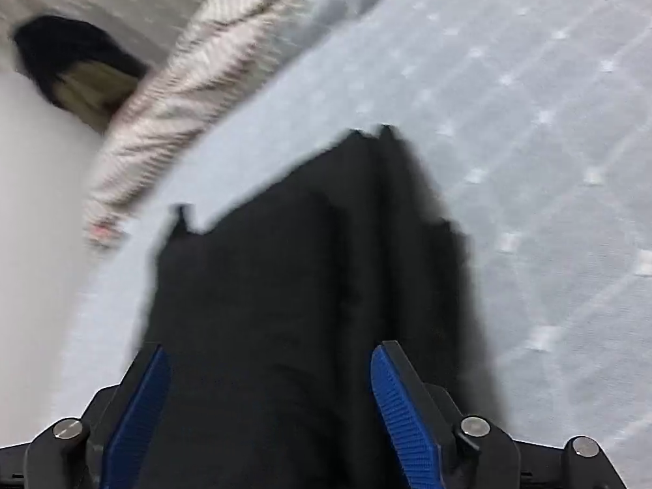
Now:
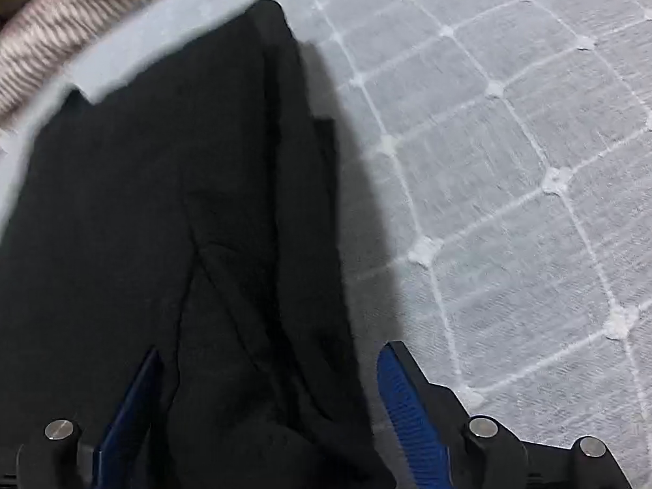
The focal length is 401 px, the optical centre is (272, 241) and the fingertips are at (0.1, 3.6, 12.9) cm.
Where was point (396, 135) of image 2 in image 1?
[514, 232]
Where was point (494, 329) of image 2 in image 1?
[598, 400]
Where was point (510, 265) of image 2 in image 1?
[610, 343]
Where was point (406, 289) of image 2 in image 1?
[528, 372]
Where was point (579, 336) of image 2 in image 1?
out of view
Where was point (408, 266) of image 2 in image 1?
[530, 353]
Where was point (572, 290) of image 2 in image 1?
out of view
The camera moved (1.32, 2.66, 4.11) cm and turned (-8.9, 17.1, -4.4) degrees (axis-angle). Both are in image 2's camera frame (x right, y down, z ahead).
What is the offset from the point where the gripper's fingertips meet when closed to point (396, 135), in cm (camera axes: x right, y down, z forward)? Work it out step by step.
In image 1: (514, 232)
Lens distortion: too large to triangulate
Depth by eye: about 22.1 cm
Right of the camera: about 7.2 cm
Down from the camera: about -6.2 cm
Offset = (right, down, depth) - fingertips = (7.2, -6.2, 22.1) - (0.1, 3.6, 12.9) = (7.1, -9.8, 9.2) cm
Between the fingers? no
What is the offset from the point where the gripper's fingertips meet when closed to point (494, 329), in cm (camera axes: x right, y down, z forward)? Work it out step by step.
In image 1: (598, 400)
Lens distortion: too large to triangulate
Depth by eye: about 14.7 cm
Right of the camera: about 9.3 cm
Down from the camera: about 3.7 cm
Offset = (right, down, depth) - fingertips = (9.3, 3.7, 14.7) - (0.1, 3.6, 12.9) = (9.2, 0.1, 1.8) cm
Between the fingers? no
